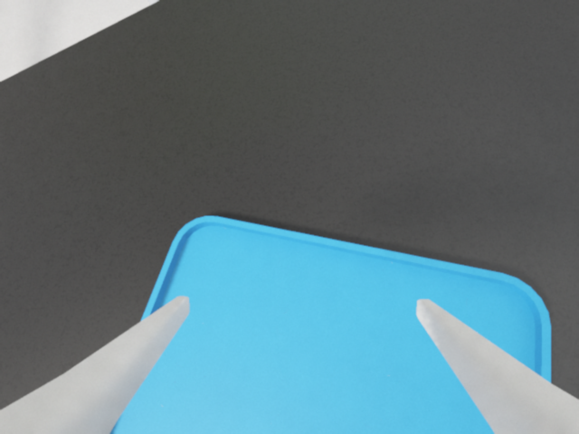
How far back from the lens is point column 3, row 373 in mm? Roughly is fine.
279 mm
I'm wondering how far point column 284, row 280 is from the tray at column 320, row 337. (Unit: mm) Roughly is fine.
50 mm
Of the two, point column 61, row 229 and the tray at column 320, row 337, which is closest to the camera?
the tray at column 320, row 337
